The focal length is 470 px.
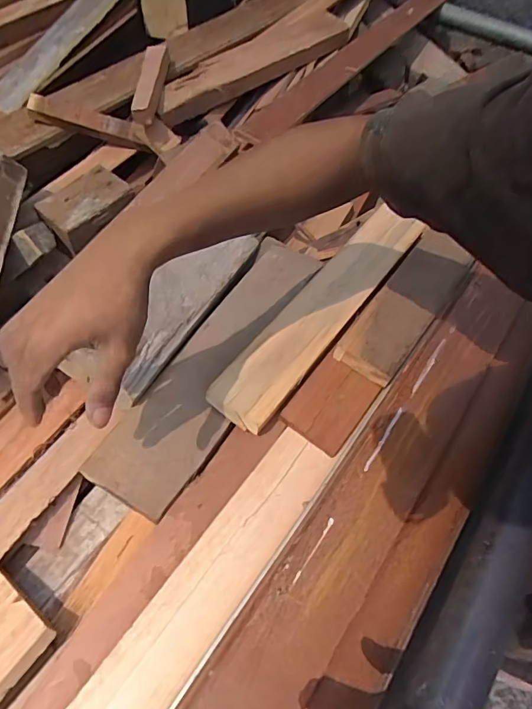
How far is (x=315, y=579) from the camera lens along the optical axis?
1.371 feet

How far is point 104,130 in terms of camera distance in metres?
0.751

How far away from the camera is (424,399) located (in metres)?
0.528

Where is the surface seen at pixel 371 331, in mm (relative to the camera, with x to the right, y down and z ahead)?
(126, -27, 568)

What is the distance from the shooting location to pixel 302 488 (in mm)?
508

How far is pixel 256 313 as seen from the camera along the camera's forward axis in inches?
24.96

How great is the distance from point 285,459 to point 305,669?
200 mm

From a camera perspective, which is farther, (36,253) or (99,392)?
(36,253)

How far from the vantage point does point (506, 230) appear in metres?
0.370

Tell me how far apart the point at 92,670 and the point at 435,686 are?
289mm

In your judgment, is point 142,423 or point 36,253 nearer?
point 142,423

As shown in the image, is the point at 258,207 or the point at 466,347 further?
the point at 466,347

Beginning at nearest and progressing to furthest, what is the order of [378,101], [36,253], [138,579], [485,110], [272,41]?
1. [485,110]
2. [138,579]
3. [36,253]
4. [272,41]
5. [378,101]

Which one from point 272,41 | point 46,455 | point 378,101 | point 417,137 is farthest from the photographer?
point 378,101

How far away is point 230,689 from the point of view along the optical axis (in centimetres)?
37.3

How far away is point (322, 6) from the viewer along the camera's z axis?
3.348ft

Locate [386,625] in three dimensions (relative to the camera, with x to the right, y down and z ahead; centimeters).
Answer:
(10.4, 23.5, 41.1)

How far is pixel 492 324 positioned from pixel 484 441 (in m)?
0.158

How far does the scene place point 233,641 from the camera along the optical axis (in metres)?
0.394

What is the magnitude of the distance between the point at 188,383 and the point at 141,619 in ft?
0.830

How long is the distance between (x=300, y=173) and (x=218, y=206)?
0.075m

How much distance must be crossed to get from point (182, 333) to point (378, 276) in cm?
27.5

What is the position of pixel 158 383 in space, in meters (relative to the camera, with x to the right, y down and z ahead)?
(-0.129, 0.035, 0.571)
